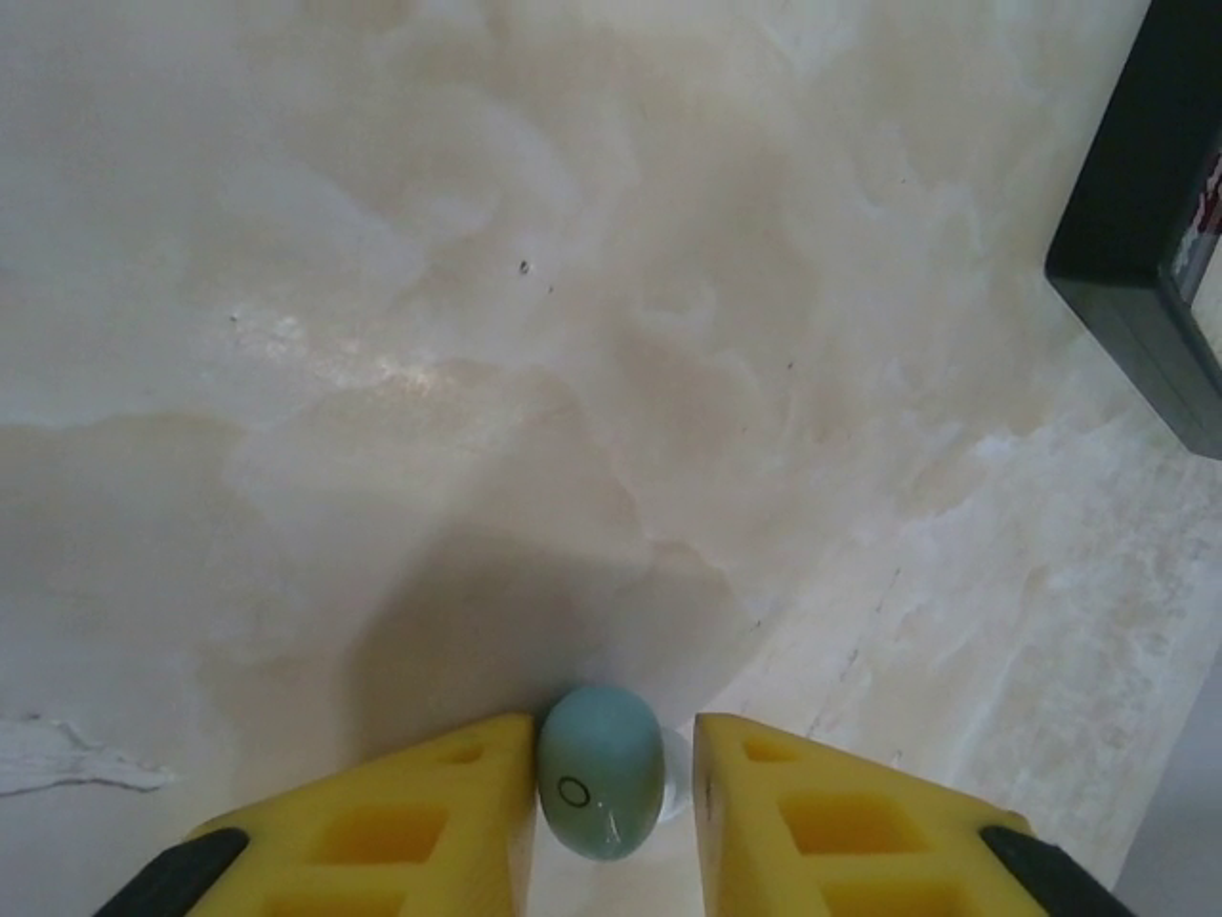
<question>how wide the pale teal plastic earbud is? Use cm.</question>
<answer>1.5 cm</answer>
